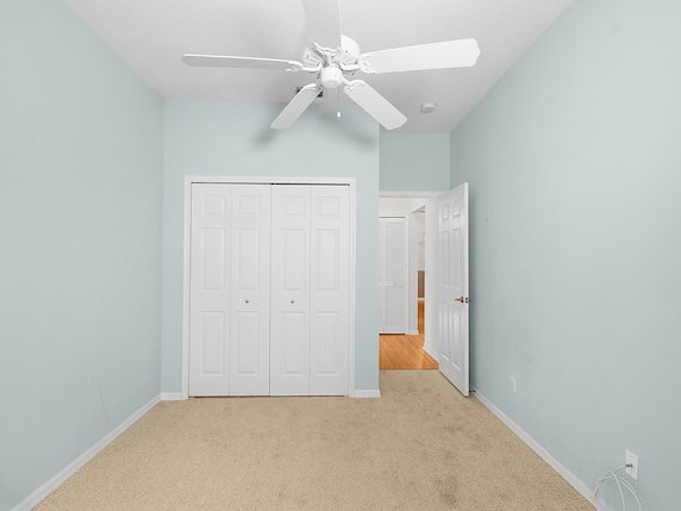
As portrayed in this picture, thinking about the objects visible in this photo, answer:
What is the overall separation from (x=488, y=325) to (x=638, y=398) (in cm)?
151

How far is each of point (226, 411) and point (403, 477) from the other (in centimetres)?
162

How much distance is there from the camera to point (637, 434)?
5.18ft

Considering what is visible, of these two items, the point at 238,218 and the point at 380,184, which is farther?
the point at 380,184

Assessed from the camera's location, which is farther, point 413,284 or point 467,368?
point 413,284

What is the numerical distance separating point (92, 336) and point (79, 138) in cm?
124

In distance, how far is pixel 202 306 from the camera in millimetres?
3276

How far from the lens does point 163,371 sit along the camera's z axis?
3.22 meters

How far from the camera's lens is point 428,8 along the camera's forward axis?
201 centimetres

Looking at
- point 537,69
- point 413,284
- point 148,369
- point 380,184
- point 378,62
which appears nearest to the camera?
point 378,62

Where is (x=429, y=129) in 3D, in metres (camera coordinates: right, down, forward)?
(1.00, -1.42, 3.92)

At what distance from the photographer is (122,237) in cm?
260

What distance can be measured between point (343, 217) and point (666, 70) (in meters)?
2.32

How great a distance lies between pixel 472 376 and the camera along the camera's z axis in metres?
3.42

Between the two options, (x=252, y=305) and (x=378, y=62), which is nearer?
(x=378, y=62)

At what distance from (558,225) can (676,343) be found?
0.90 m

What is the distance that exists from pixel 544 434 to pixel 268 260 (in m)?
2.52

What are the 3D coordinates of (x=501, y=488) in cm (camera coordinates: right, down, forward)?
(90, 130, 194)

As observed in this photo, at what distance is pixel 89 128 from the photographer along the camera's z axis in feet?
7.37

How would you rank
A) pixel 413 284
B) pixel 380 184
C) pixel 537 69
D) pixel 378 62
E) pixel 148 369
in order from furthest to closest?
pixel 413 284, pixel 380 184, pixel 148 369, pixel 537 69, pixel 378 62

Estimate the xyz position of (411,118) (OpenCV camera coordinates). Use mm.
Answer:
(732, -1412, 3587)

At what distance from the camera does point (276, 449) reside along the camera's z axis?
2.36m

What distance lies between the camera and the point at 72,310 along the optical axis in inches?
82.4
